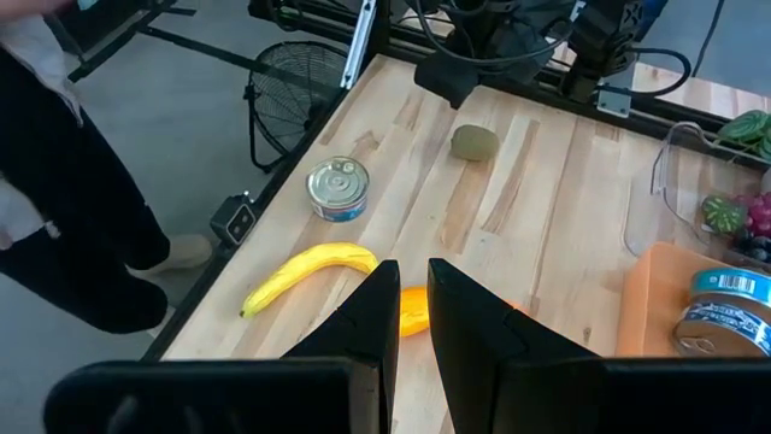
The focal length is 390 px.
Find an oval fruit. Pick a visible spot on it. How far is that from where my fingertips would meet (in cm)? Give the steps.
Where the fingertips would meet: pixel (420, 280), depth ≈ 10.9 cm
Oval fruit: pixel (475, 144), depth ≈ 59.6 cm
Ahead = object depth - fingertip depth = 59.6 - 10.9 = 48.7 cm
Right of the fingertips ≈ 13.0 cm
Down from the fingertips ≈ -12.4 cm
Distance = sqrt(ahead^2 + right^2 + down^2) = sqrt(48.7^2 + 13.0^2 + (-12.4)^2) = 51.9 cm
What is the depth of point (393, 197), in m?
0.565
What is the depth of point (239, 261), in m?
0.511
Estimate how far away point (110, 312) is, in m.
1.005
